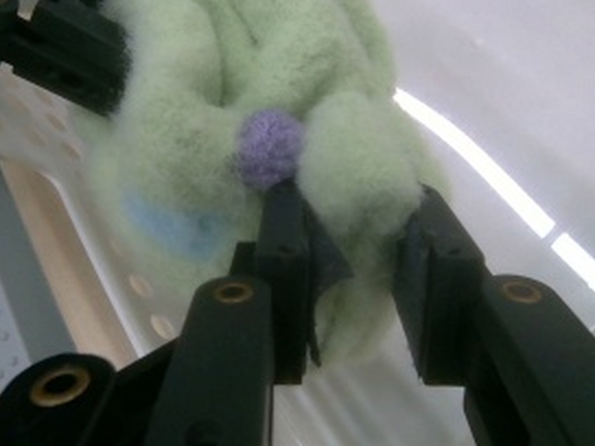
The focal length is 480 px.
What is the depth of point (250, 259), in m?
0.079
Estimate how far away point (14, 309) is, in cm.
10.0
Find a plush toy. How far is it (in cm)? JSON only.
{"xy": [257, 106], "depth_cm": 8.9}
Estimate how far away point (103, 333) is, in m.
0.186
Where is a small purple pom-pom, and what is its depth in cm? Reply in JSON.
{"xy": [274, 132], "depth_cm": 8.6}
